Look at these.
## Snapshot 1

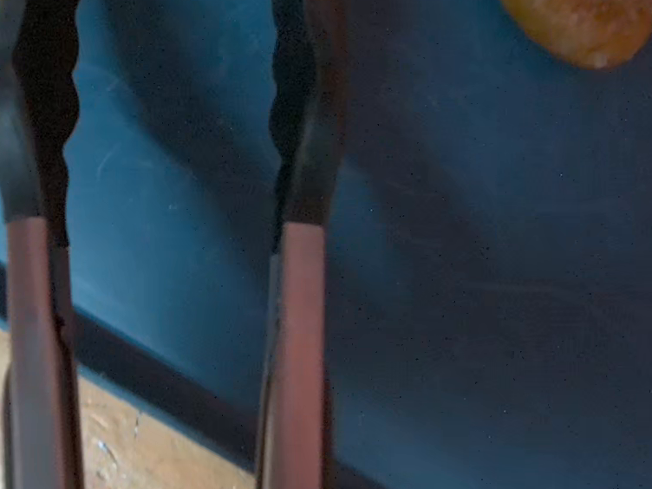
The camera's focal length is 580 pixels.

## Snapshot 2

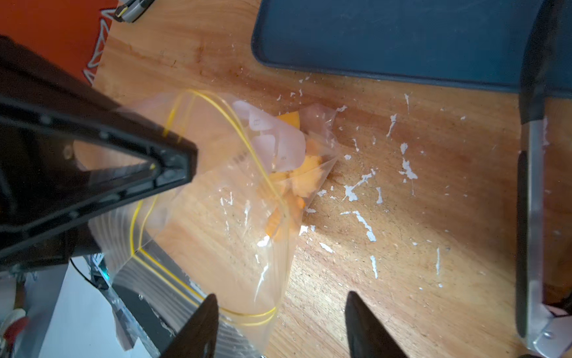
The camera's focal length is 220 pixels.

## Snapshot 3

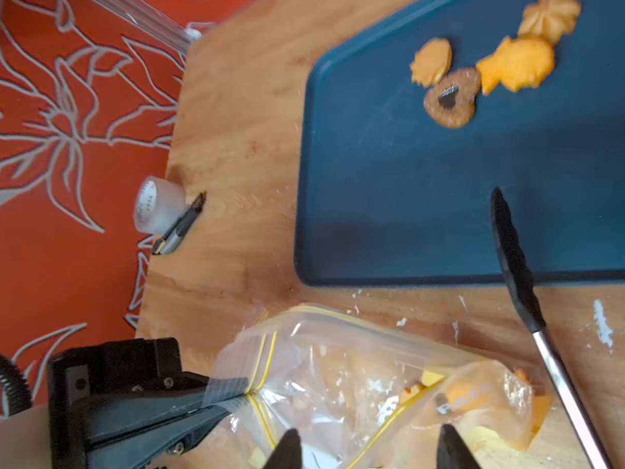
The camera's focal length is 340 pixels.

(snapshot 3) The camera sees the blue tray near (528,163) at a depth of 247 mm.
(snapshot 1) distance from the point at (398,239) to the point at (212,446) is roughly 68 mm
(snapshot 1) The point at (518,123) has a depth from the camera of 165 mm.
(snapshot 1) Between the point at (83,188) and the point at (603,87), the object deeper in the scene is the point at (603,87).
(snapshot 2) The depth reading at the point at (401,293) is 196 mm.
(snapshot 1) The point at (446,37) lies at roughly 159 mm from the camera.
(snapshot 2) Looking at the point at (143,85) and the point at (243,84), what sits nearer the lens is the point at (243,84).
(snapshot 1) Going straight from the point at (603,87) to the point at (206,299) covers 113 mm.
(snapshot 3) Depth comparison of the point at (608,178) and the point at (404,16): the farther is the point at (404,16).
